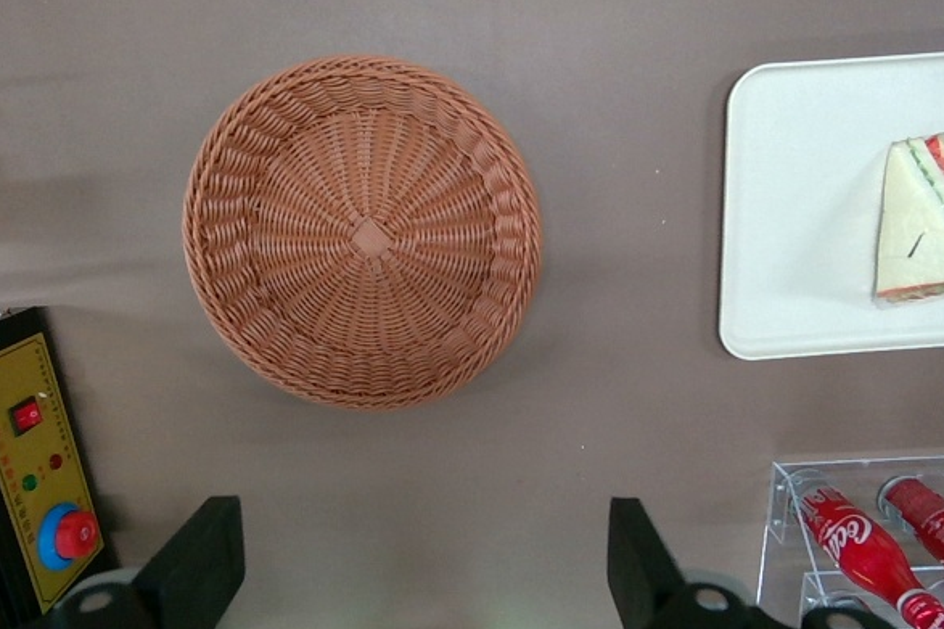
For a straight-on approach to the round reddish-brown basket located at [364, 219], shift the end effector eighty-five millimetres to the left and sixty-four millimetres up.
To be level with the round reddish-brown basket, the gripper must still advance four hundred three millimetres.
